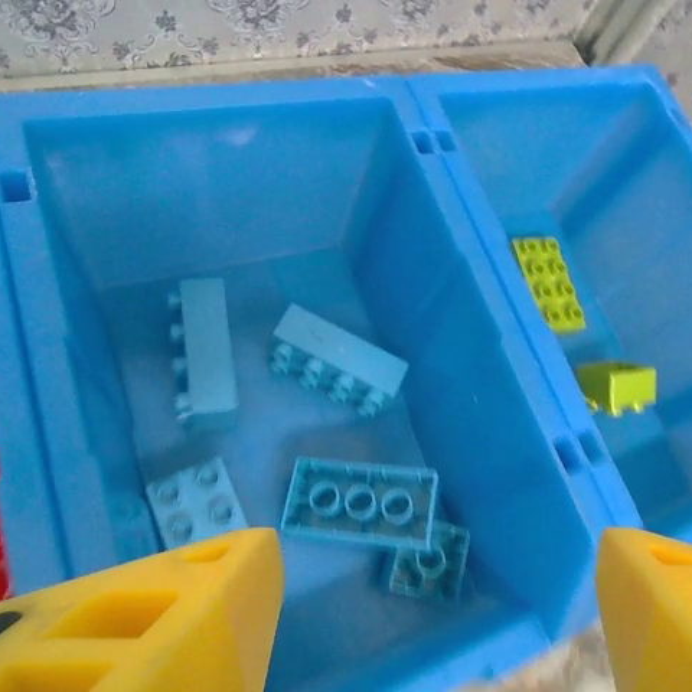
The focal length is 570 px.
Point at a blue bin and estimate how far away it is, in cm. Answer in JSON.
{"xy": [306, 193], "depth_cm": 26.4}
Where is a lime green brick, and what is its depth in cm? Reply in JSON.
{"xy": [614, 388], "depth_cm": 30.7}
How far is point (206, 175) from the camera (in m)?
0.228
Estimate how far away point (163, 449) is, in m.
0.254
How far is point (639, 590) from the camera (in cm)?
7.4
